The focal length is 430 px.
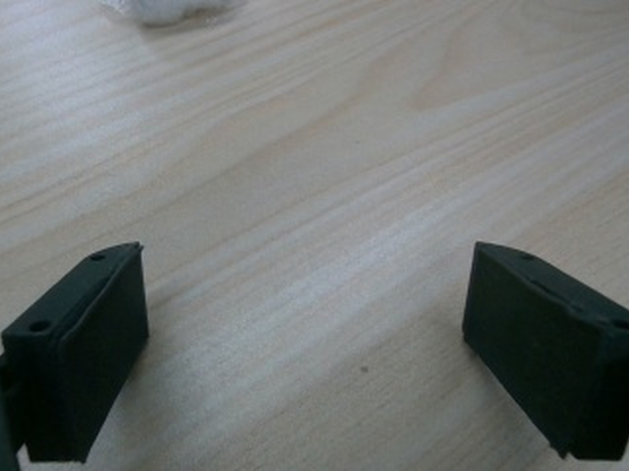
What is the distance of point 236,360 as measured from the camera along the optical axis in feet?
0.337

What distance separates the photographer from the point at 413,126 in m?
0.147

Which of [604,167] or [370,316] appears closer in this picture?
[370,316]

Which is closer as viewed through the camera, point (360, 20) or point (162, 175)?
point (162, 175)

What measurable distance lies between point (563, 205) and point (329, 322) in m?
0.083

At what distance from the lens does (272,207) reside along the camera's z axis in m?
0.125

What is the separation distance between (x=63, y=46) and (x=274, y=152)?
92mm

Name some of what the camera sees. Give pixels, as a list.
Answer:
- wad (164, 10)

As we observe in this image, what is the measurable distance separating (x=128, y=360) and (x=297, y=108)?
0.100m

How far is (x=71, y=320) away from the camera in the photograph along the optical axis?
60mm

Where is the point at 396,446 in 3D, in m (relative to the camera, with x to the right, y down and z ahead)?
(0.018, 0.048, 0.098)

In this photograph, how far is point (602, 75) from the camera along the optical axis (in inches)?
6.68

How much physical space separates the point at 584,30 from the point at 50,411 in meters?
0.221

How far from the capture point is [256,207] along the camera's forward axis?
125mm

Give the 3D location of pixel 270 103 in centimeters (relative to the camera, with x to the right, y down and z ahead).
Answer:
(-1.5, -4.6, 14.6)

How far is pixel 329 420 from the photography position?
99mm

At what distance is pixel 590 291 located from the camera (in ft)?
0.240
